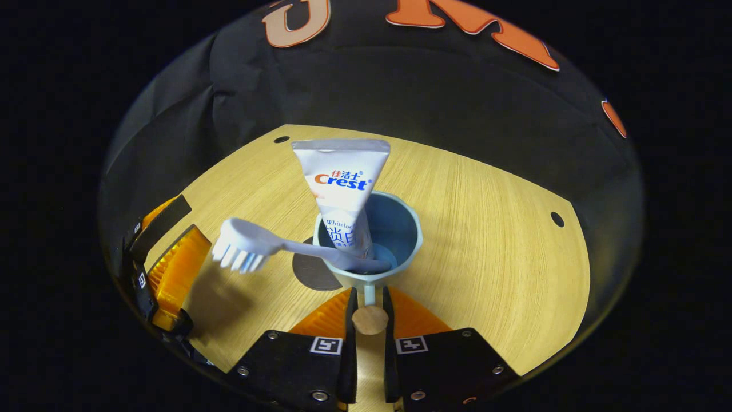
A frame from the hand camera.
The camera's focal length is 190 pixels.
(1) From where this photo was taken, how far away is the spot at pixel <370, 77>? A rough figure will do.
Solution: 0.33 meters.
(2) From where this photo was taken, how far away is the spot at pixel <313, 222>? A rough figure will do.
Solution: 0.25 meters.
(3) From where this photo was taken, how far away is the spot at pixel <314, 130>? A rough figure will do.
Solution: 0.48 meters.
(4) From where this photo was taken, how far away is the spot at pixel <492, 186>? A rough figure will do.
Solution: 0.29 meters.
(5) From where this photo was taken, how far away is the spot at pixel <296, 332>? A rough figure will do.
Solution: 0.07 meters.
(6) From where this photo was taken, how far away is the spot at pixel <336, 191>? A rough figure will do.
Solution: 0.08 meters.
